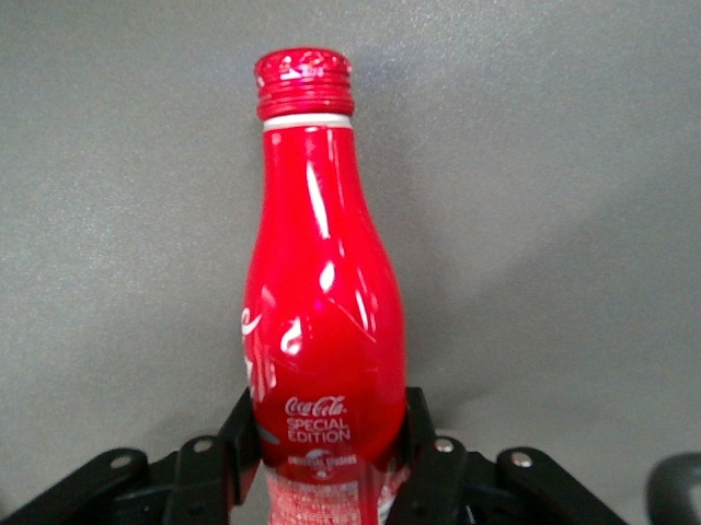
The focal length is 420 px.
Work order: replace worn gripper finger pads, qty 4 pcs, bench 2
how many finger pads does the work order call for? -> It calls for 4 pcs.
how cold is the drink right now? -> Can't tell from a photo.
Checking: how far is the bottle at <324, 317> from my camera right now? -> 0.117 metres
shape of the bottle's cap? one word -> Cylindrical
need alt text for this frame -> A shiny red special edition Coca-Cola bottle between black gripper jaws against a plain grey background.
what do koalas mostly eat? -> Koalas mostly eat eucalyptus leaves.
